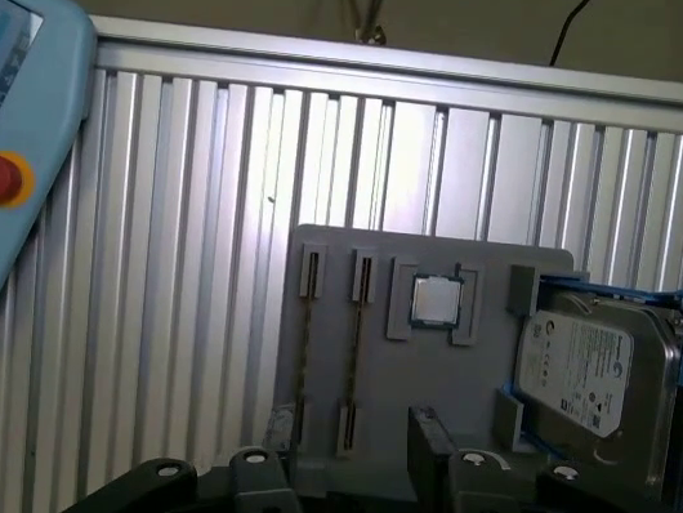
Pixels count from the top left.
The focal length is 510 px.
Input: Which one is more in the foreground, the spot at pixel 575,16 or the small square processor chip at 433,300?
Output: the small square processor chip at 433,300
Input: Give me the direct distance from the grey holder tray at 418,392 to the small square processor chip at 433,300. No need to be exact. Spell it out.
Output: seventy millimetres
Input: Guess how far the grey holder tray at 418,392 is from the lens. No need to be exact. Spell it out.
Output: three hundred seventy-four millimetres
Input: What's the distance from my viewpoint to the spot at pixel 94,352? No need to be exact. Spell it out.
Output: three hundred sixty-five millimetres
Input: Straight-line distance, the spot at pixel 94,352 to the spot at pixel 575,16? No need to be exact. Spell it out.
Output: one thousand one hundred thirty-seven millimetres
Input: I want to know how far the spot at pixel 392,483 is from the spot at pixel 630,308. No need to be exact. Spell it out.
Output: two hundred ten millimetres
